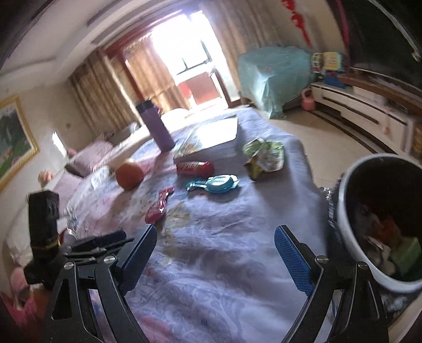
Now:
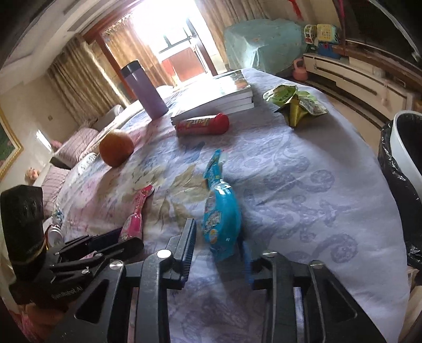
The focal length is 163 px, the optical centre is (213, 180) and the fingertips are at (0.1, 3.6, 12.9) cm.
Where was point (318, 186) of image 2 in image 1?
[252, 228]
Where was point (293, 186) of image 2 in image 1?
[235, 225]
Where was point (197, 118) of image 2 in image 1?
[191, 162]
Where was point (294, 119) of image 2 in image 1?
[254, 174]
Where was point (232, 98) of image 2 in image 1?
[220, 147]
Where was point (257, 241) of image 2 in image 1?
[205, 257]
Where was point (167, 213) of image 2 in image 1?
[160, 233]
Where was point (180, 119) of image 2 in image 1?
[179, 161]
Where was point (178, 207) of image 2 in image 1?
[167, 230]
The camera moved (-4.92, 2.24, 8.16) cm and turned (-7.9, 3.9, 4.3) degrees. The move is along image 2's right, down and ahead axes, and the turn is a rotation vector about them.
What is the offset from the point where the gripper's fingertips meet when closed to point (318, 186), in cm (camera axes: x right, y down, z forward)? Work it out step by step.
In image 1: (252, 228)
Lens distortion: too large to triangulate
Estimated depth ≈ 11.3 cm
Right of the camera ≈ 8.6 cm
Down from the camera ≈ 0.5 cm
Offset = (right, down, depth) - fingertips = (8.6, 0.5, 11.3) - (0.1, 3.6, 12.9) = (8.5, -3.1, -1.6) cm
Would the fingertips close on that exact spot? no
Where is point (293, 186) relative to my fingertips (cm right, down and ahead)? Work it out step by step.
In image 1: (235, 225)
Lens distortion: too large to triangulate
Estimated depth ≈ 12.5 cm
Right of the camera ≈ 6.7 cm
Down from the camera ≈ 0.5 cm
Offset = (right, down, depth) - fingertips = (6.7, 0.5, 12.5) - (0.1, 3.6, 12.9) = (6.6, -3.1, -0.4) cm
Would the fingertips close on that exact spot? no
